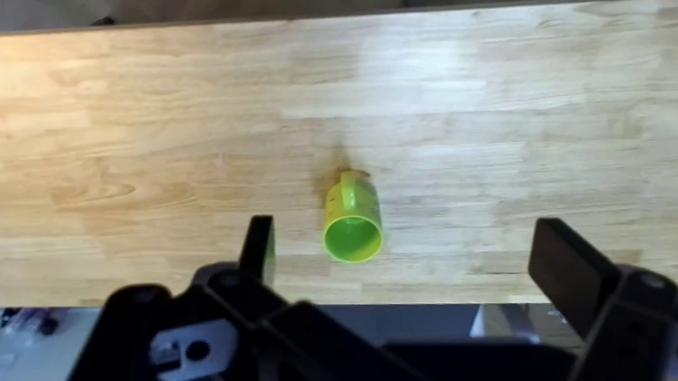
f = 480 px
Prompt: Would the bench at column 143, row 101 be more than 300 mm from the camera in this shot?
[A] No
[B] Yes
Response: [B] Yes

Prompt: Would the surface at column 401, row 125 be more than 400 mm from the camera in this shot?
[A] Yes
[B] No
Response: [A] Yes

Prompt: Would the surface at column 296, row 199 be more than 390 mm from the camera in this shot?
[A] Yes
[B] No
Response: [A] Yes

Prompt: Would the surface at column 268, row 33 be more than 2000 mm from the camera in this shot?
[A] No
[B] Yes
Response: [A] No

Prompt: Would the surface at column 198, row 163 be more than 300 mm from the camera in this shot?
[A] Yes
[B] No
Response: [A] Yes

Prompt: Would the surface at column 490, row 342 be more than 40 mm from the camera in this shot?
[A] No
[B] Yes
Response: [B] Yes

Prompt: Not the pixel distance, the real one: how far is the surface at column 401, row 125 from the bench at column 143, row 101?
[A] 366 mm
[B] 642 mm
Response: [A] 366 mm

